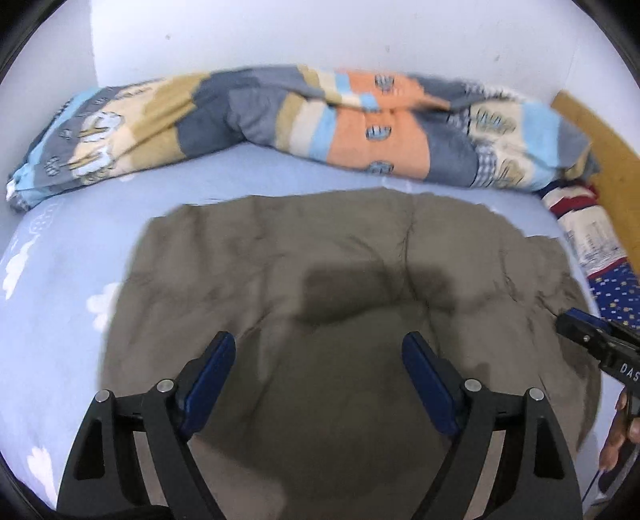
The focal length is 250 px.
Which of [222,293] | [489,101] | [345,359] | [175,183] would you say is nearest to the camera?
[345,359]

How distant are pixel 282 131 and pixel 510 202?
513 mm

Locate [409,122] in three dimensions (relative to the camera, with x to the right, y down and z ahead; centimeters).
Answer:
(16.5, -26.2, 36.6)

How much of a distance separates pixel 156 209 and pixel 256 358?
1.036 feet

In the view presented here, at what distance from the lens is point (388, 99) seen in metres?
0.381

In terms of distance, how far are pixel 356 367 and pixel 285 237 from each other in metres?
0.087

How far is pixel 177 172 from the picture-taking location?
36.0 cm

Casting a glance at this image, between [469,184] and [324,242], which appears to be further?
[469,184]

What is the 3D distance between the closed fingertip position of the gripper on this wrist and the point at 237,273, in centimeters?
5.8

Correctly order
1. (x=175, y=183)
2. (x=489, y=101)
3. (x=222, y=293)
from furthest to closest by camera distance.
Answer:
(x=489, y=101) → (x=175, y=183) → (x=222, y=293)

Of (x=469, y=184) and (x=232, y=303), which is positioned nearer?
(x=232, y=303)

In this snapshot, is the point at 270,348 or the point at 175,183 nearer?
the point at 270,348

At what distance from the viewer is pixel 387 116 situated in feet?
1.220

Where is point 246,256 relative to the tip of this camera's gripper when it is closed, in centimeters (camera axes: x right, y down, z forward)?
(-4.4, -4.2, 1.6)

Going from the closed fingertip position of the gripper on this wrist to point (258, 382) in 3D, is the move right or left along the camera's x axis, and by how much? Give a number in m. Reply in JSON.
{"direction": "left", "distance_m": 0.029}

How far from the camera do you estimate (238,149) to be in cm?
40.9

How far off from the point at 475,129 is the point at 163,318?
61.8 centimetres

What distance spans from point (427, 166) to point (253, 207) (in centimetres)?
33.5

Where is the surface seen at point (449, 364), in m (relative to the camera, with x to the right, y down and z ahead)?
(0.050, 0.037, 0.079)

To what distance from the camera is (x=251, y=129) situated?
14.46 inches

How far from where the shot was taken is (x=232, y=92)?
1.024 ft

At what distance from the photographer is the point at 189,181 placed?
1.138 ft

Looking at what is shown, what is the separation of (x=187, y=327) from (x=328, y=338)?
8.0 centimetres

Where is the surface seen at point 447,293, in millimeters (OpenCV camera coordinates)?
(74, 14, 126)

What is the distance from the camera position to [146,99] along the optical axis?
1.139 feet

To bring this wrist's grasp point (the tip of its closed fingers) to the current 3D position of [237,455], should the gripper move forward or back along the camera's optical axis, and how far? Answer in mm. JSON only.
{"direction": "back", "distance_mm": 45}

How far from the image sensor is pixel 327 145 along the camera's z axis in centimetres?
35.5
